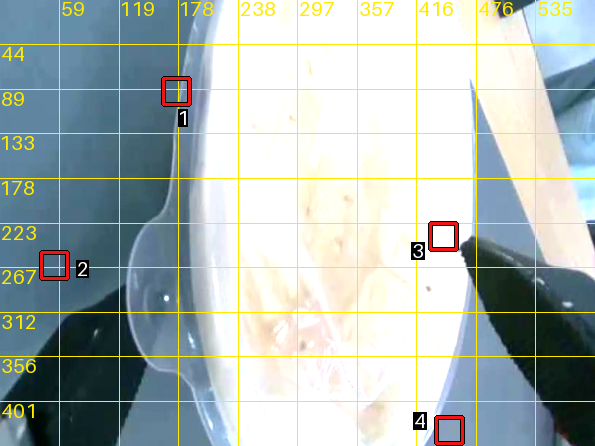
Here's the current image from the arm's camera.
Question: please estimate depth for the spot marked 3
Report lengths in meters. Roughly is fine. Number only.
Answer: 0.18

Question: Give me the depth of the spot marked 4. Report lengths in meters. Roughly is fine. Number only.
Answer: 0.29

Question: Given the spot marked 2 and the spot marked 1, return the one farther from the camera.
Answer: spot marked 1

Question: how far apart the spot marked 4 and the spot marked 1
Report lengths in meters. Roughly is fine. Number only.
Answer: 0.28

